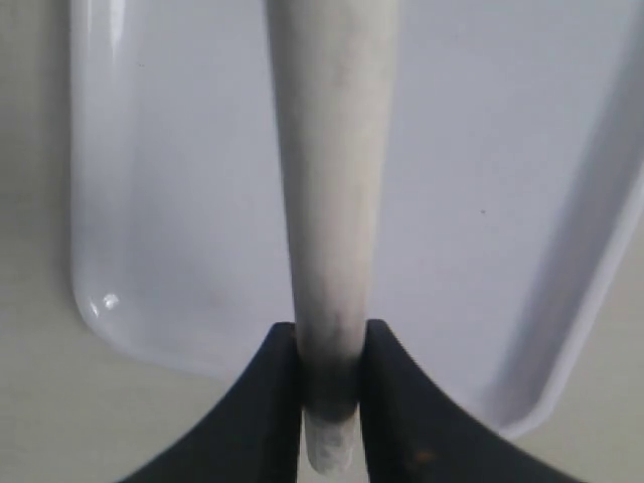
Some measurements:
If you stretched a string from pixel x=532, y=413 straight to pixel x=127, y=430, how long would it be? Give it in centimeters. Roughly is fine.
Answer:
19 centimeters
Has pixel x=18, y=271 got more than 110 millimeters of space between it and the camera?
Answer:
yes
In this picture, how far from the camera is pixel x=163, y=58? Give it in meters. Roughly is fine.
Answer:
0.18 meters
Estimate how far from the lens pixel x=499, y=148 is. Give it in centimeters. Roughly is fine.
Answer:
17 centimeters
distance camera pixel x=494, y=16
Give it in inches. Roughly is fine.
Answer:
6 inches
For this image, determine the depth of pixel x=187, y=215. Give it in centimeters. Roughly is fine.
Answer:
20 centimeters
